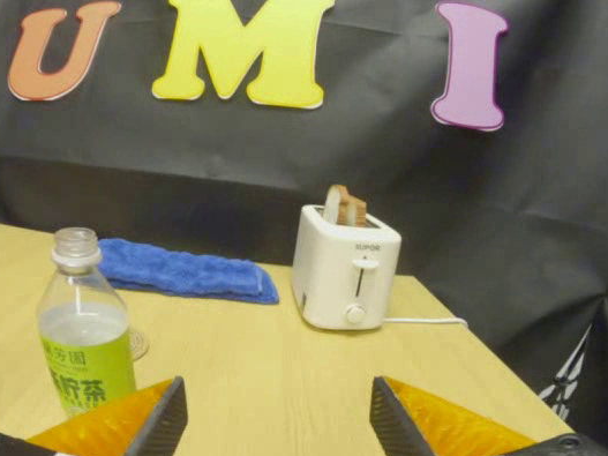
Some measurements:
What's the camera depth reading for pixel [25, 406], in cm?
23.6 centimeters, roughly.
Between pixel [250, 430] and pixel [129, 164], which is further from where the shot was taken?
Pixel [129, 164] is deeper.
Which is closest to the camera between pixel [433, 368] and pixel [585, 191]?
Pixel [433, 368], it seems.
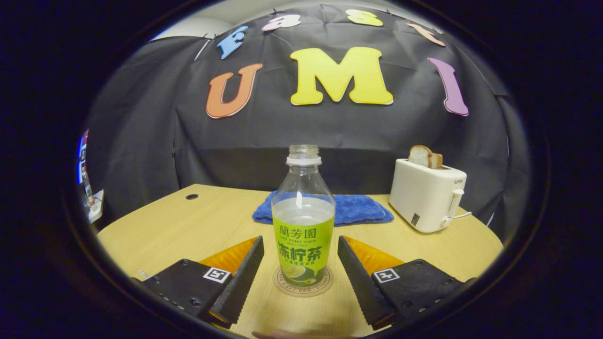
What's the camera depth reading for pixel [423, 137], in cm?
37.0 centimeters, roughly.
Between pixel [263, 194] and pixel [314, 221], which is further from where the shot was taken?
Pixel [263, 194] is deeper.
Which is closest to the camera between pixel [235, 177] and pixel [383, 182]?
Pixel [383, 182], it seems.
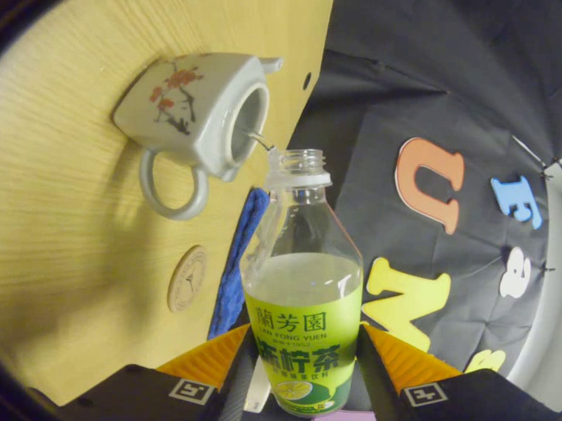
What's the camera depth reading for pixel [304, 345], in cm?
10.1 centimeters, roughly.
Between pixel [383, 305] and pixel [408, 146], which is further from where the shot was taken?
Pixel [408, 146] is deeper.
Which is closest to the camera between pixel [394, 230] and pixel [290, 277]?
Pixel [290, 277], it seems.
